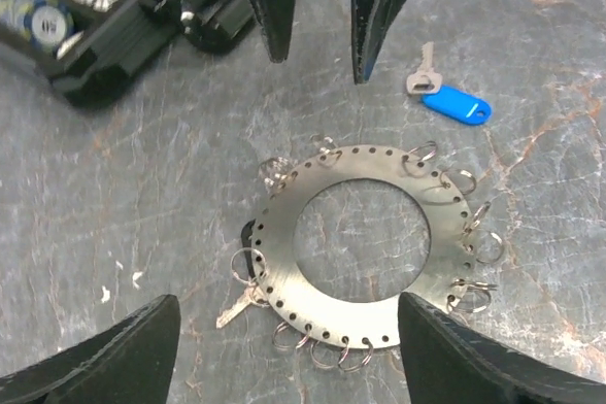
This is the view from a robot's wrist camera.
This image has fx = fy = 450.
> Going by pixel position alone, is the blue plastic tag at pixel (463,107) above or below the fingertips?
Above.
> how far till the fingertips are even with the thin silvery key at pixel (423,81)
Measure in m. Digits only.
0.21
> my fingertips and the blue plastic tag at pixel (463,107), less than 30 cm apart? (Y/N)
Y.
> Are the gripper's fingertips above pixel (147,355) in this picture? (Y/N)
Y.
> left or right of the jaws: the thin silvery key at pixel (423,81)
right
